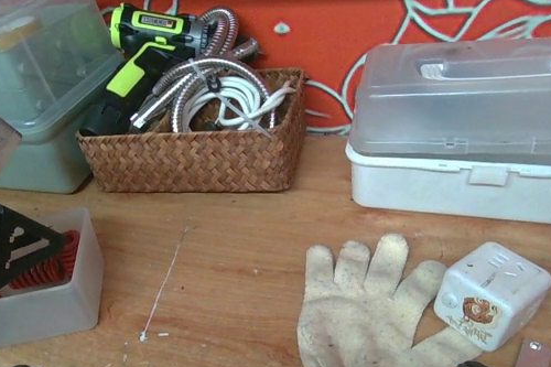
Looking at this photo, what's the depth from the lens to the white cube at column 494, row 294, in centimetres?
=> 30.8 centimetres.
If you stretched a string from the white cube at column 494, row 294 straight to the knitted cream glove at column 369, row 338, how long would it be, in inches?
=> 3.9 inches.
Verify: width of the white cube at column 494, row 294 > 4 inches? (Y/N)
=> N.
